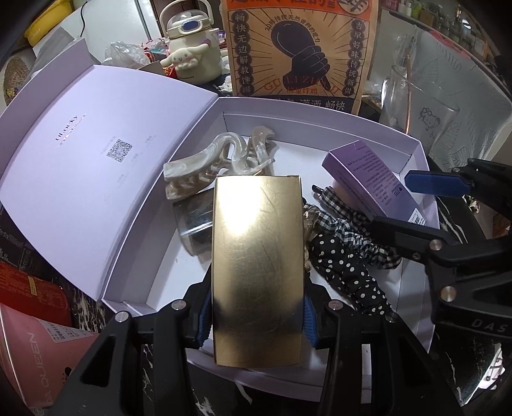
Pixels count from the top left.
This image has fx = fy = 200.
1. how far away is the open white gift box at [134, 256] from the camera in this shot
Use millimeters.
about 128 mm
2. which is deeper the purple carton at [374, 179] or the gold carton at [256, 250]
the purple carton
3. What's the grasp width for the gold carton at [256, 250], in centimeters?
about 4.4 cm
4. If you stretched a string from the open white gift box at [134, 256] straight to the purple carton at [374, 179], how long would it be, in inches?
about 7.4 in
